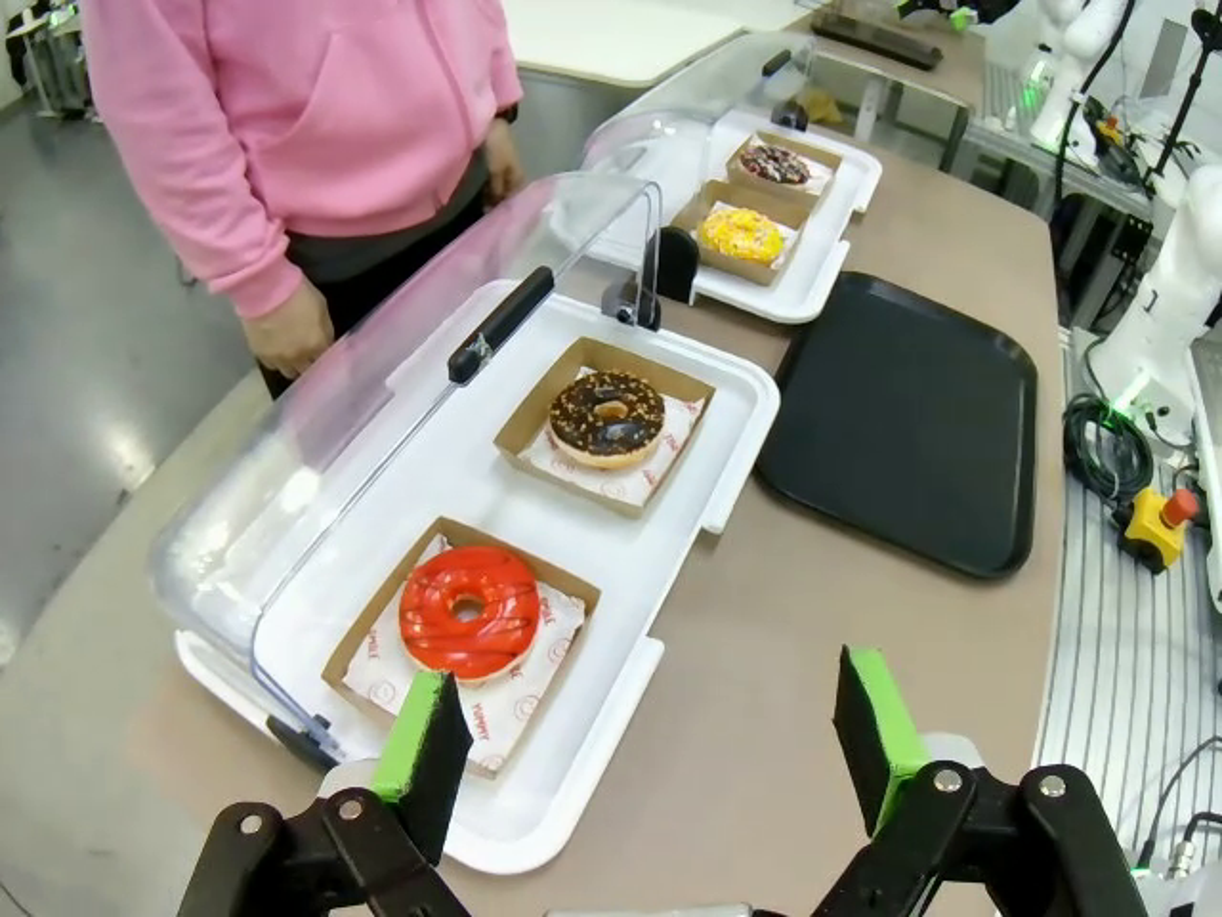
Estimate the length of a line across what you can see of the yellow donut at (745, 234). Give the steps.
Physical size ≈ 9.0 cm
Opposite edges: (702, 224), (782, 242)
Size in pixels = √((782 - 702)² + (242 - 224)²) = 82 px
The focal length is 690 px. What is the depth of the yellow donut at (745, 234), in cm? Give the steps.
Depth = focal length · physical size / size in pixels = 690 · 9.0 / 82 = 75.7 cm
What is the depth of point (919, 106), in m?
1.875
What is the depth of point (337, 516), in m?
0.294
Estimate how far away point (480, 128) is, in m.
0.700
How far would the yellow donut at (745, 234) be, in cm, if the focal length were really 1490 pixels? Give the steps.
Depth = focal length · physical size / size in pixels = 1490 · 9.0 / 82 = 163.5 cm
